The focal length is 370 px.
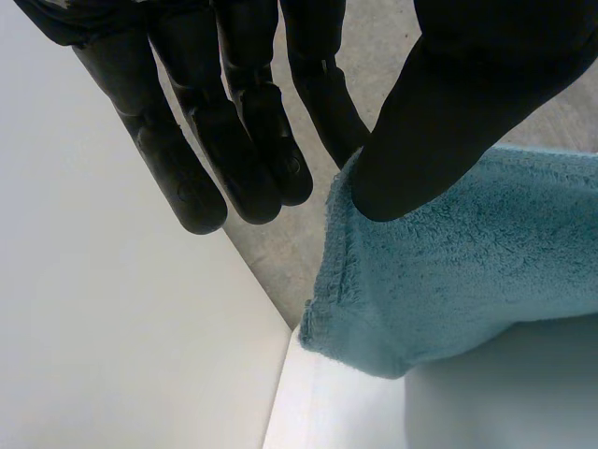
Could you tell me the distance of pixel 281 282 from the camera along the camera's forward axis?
2.222ft

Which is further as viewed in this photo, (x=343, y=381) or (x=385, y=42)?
(x=385, y=42)

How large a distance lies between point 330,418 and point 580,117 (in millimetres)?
589

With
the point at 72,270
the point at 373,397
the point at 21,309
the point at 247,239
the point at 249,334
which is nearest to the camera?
the point at 21,309

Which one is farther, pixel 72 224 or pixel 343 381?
pixel 343 381

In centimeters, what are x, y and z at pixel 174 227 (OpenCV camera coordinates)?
(-17.1, 0.0, 49.9)

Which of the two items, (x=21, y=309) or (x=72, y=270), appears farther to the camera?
(x=72, y=270)

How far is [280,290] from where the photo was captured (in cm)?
68.1

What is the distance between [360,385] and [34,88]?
47.2 cm

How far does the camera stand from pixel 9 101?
0.344 meters

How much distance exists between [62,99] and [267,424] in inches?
17.76

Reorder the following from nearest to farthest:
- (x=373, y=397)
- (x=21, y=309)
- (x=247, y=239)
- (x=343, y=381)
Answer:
(x=21, y=309)
(x=373, y=397)
(x=343, y=381)
(x=247, y=239)

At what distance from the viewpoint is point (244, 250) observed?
0.673 metres

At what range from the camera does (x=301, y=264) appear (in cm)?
66.7

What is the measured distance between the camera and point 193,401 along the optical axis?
1.153 ft

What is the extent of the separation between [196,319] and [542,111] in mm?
604

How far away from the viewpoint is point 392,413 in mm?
324

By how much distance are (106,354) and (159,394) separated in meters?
0.061

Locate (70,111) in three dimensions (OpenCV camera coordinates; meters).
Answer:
(-0.269, -0.136, 0.426)

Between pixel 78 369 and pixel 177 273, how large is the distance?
190 millimetres

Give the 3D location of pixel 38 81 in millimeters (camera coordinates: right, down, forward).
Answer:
(-289, -161, 402)

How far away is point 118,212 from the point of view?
0.404 meters

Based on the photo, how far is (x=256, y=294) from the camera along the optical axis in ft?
2.038
